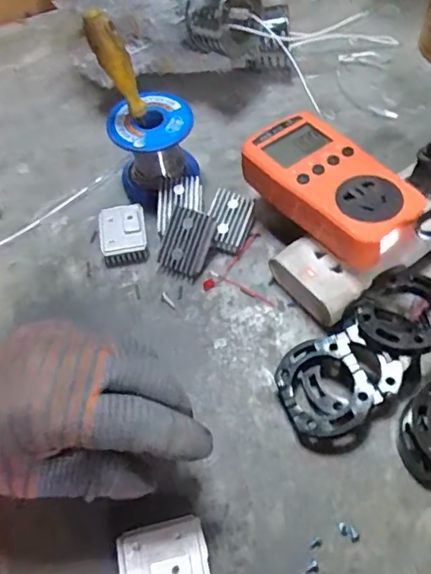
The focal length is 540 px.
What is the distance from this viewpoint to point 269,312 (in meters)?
0.374

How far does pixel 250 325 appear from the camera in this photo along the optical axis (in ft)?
1.213

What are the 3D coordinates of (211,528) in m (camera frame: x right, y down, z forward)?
(-0.002, 0.133, 0.302)

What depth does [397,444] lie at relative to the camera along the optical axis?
32.0 centimetres

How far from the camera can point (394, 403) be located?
0.333 m

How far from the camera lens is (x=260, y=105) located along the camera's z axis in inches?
19.32

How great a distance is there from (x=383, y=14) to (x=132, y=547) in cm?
53.2

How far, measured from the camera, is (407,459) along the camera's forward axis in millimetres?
311

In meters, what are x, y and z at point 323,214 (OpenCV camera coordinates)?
(0.070, -0.047, 0.344)

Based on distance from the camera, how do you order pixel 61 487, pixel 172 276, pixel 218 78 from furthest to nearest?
pixel 218 78 → pixel 172 276 → pixel 61 487

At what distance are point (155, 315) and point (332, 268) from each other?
12.7cm

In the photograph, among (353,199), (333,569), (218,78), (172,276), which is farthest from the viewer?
(218,78)

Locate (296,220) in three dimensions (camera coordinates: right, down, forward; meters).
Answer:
(0.057, -0.047, 0.375)

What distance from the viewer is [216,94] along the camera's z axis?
498 mm

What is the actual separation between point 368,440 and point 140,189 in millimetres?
253

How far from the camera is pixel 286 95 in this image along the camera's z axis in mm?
501

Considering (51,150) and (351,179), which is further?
(51,150)

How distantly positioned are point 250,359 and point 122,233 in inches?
5.30

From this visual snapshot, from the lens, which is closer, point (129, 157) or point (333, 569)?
point (333, 569)

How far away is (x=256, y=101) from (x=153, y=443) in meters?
0.355

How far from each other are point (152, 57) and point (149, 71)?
0.054 feet

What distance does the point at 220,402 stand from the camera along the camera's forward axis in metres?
0.342

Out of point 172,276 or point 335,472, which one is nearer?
point 335,472
